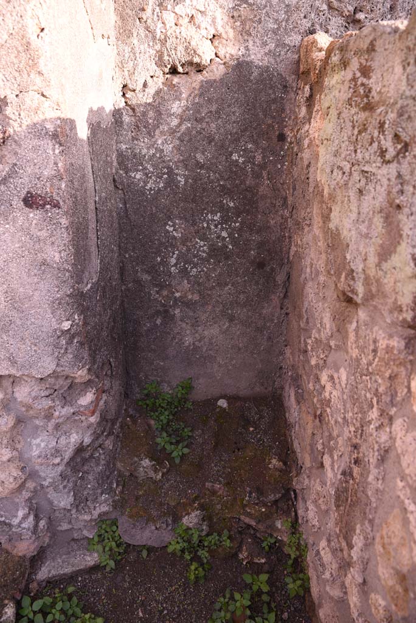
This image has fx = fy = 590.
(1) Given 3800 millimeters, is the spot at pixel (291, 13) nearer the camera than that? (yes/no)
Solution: Yes
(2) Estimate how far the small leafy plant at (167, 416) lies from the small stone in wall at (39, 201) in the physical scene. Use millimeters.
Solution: 870
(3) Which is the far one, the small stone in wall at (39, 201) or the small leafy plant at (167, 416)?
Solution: small leafy plant
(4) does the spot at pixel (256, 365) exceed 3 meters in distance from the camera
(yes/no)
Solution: No
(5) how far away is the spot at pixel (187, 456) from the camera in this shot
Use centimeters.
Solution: 196.3
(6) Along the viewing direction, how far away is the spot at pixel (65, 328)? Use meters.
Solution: 1.617
